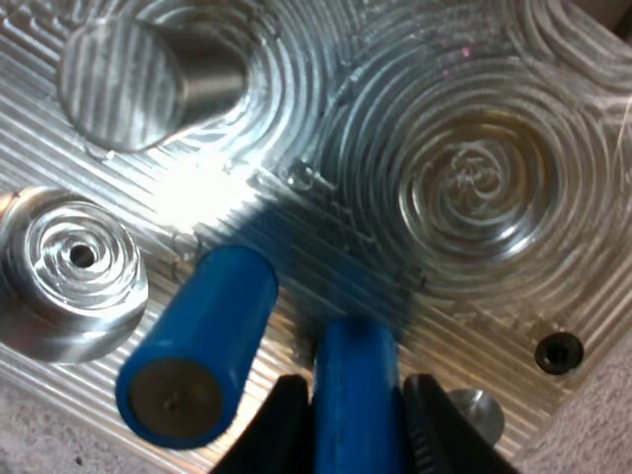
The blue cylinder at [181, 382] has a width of 1.7 cm.
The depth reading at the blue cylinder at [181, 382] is 8.7 cm.
